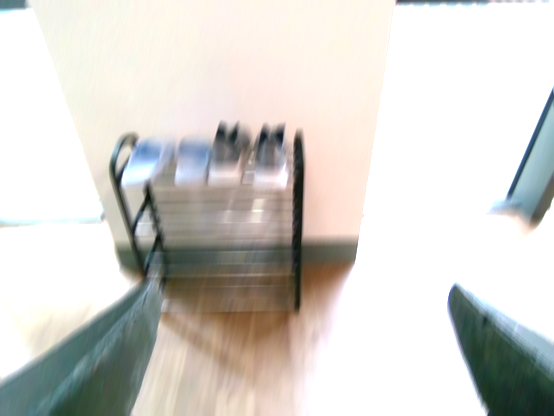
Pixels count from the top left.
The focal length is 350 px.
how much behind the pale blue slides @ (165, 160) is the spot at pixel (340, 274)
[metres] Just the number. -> 0.337
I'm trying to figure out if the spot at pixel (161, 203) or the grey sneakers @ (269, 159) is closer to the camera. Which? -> grey sneakers @ (269, 159)
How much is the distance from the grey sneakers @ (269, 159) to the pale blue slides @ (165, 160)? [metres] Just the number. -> 0.277
